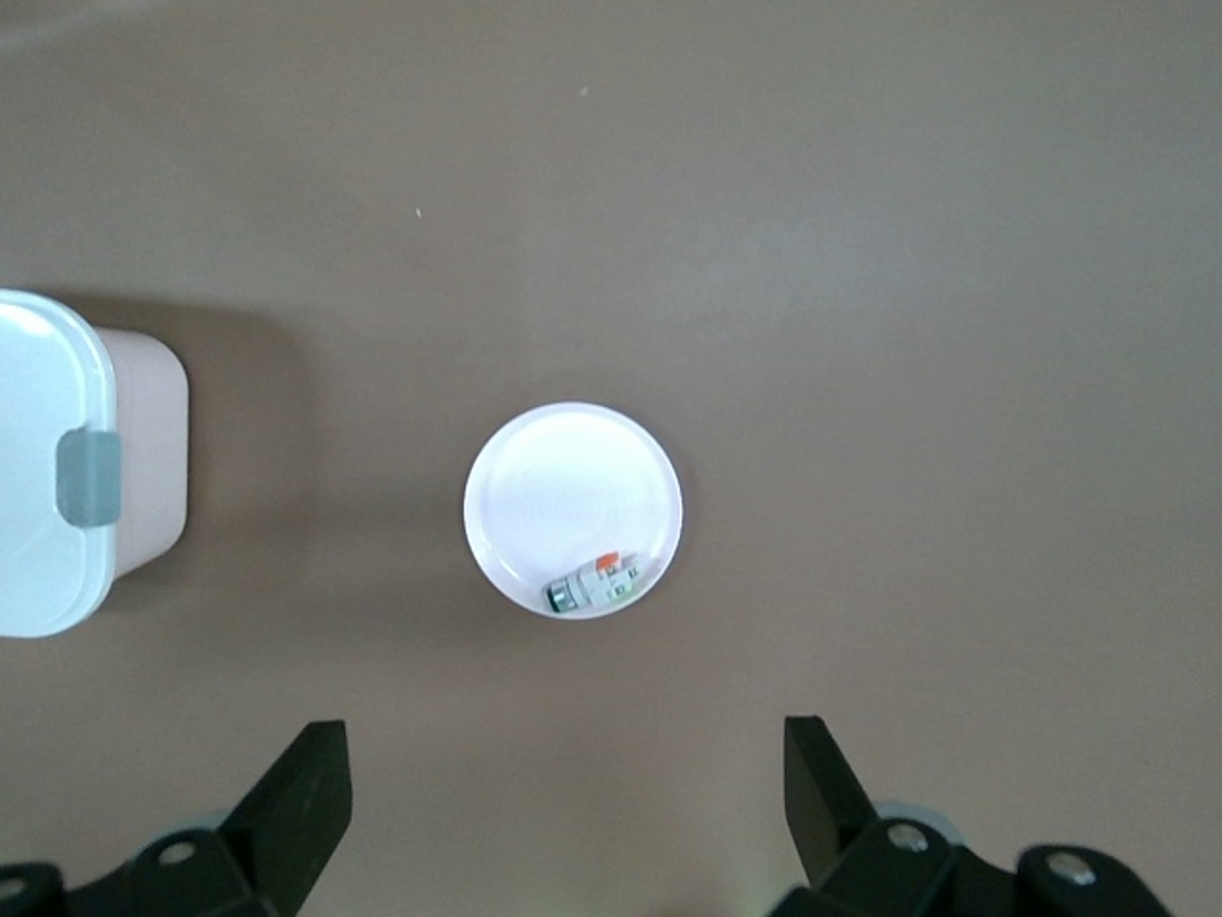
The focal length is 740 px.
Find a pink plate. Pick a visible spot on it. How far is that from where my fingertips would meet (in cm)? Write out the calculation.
Where the fingertips would meet: pixel (567, 730), depth ≈ 16.4 cm
Pink plate: pixel (573, 507), depth ≈ 63.1 cm
Forward = object depth - fingertip depth = 63.1 - 16.4 = 46.7 cm
Right of the fingertips ≈ -2.5 cm
Down from the fingertips ≈ -2.1 cm
Distance = √(forward² + right² + down²) = √(46.7² + (-2.5)² + (-2.1)²) = 46.8 cm
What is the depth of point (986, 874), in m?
0.104
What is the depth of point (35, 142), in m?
0.617
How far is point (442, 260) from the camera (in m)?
0.618
